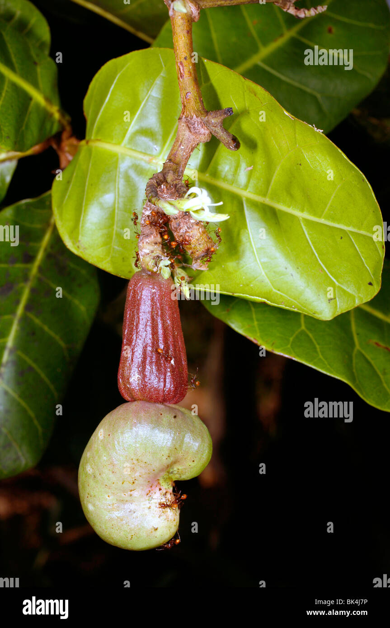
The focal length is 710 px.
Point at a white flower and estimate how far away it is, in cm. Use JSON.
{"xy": [193, 206], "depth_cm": 15.9}
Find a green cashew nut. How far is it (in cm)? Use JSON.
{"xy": [140, 471], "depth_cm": 17.4}
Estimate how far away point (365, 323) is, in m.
0.241
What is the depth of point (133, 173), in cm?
20.0
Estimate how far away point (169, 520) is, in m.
0.181
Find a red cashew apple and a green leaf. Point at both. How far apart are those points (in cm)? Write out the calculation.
Red cashew apple: at (152, 342), depth ≈ 17.9 cm
Green leaf: at (238, 179), depth ≈ 19.5 cm
Gap across the image ≈ 4.9 cm
Depth gap = 19.5 - 17.9 = 1.6 cm
Distance = √(gap across the image² + depth gap²) = √(4.9² + 1.6²) = 5.2 cm
